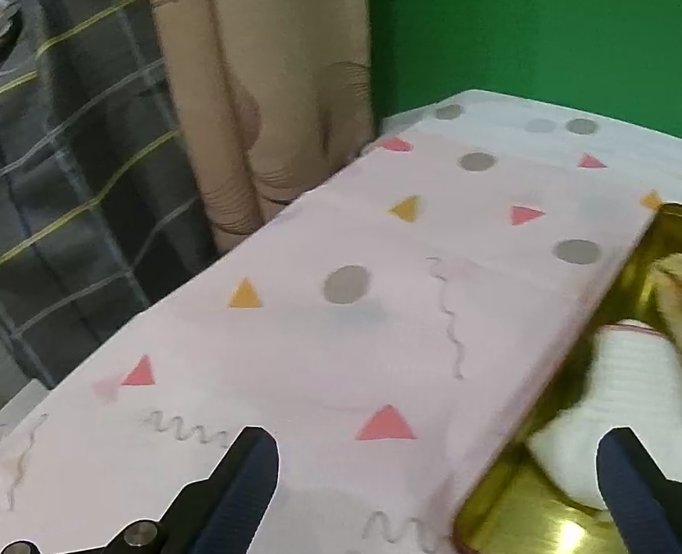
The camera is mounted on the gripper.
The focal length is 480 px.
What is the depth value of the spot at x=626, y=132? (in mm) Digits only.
395
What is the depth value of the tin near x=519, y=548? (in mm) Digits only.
170
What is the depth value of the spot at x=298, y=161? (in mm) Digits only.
484
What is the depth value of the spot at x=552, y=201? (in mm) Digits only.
338
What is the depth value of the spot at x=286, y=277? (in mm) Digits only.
336
